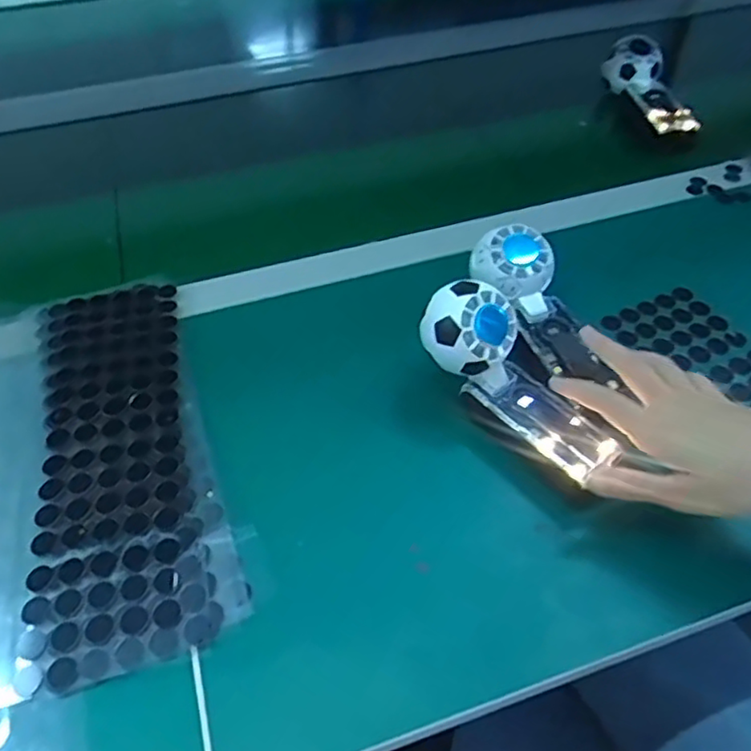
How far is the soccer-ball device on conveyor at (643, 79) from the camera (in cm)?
70.5
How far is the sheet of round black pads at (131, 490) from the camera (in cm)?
43.6
